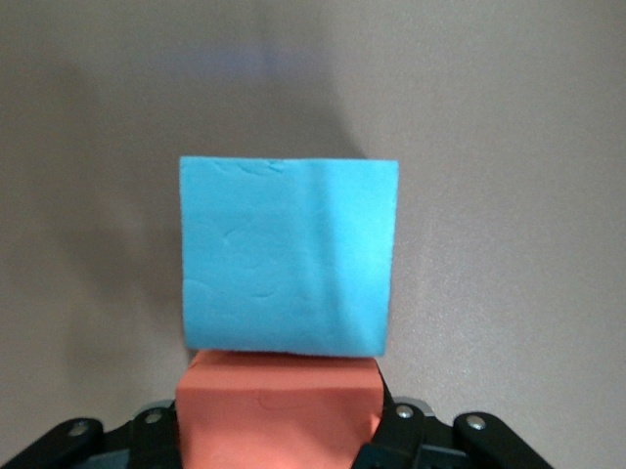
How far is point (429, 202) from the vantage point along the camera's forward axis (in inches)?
6.40

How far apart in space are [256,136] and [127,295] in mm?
94

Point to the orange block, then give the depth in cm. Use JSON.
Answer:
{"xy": [279, 415], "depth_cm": 11.0}

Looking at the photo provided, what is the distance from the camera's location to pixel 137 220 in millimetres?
168

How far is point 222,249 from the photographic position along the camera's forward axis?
110mm

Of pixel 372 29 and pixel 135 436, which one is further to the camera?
pixel 372 29

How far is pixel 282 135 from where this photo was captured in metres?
0.16

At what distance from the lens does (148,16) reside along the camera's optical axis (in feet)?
0.51

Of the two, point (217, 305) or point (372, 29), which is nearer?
point (217, 305)

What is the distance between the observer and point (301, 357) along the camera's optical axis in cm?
12.3

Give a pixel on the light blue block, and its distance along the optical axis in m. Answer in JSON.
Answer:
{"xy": [290, 254], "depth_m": 0.109}

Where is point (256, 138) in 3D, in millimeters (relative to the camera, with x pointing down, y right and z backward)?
(-41, -25, -160)

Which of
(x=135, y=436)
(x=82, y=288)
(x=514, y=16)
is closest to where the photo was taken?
(x=135, y=436)

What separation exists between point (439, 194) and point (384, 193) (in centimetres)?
6.6

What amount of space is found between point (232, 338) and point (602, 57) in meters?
0.18

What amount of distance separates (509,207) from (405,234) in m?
0.05

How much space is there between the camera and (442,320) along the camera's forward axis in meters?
0.17

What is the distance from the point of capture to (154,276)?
17.2 cm

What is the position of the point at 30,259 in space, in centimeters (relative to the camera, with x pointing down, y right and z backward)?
(1.1, -13.1, -17.2)
